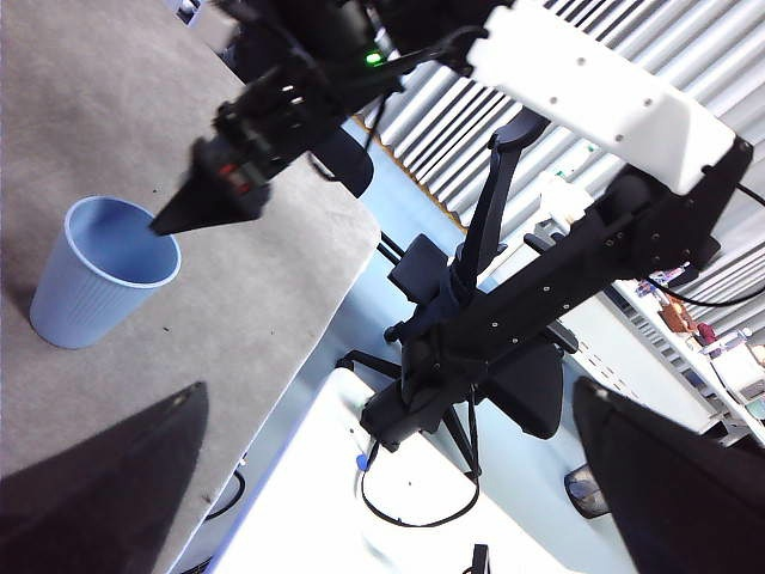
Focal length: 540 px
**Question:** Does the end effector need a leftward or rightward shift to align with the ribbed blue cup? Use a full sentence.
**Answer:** To bring the tool in line with the ribbed blue cup, nudge it left.

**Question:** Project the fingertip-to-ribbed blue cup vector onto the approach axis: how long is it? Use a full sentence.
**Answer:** Looking down the gripper's axis, the fingertips are behind the ribbed blue cup by 24.5 cm.

